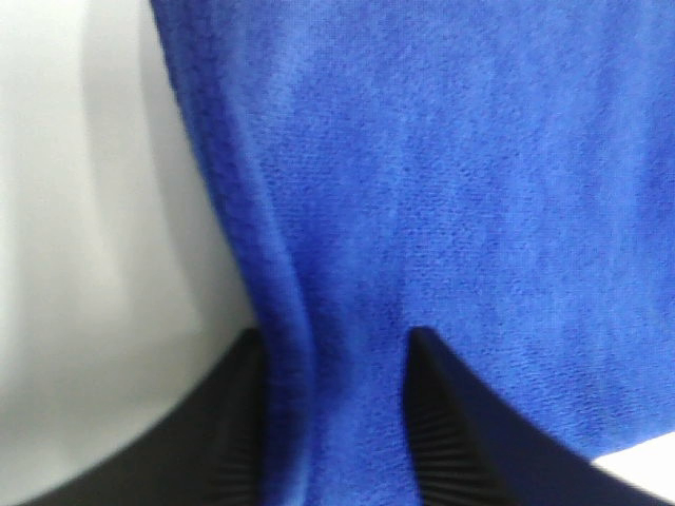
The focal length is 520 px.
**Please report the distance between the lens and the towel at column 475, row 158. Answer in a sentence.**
Judging by eye, the towel at column 475, row 158 is 0.134 m from the camera.

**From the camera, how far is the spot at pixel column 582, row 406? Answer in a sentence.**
The spot at pixel column 582, row 406 sits 0.153 m from the camera.

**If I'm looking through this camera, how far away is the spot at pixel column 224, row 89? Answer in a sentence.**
Along the camera's viewing axis, the spot at pixel column 224, row 89 is 0.102 m out.

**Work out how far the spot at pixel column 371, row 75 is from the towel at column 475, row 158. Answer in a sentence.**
A straight line from the spot at pixel column 371, row 75 to the towel at column 475, row 158 would be 0.036 m long.

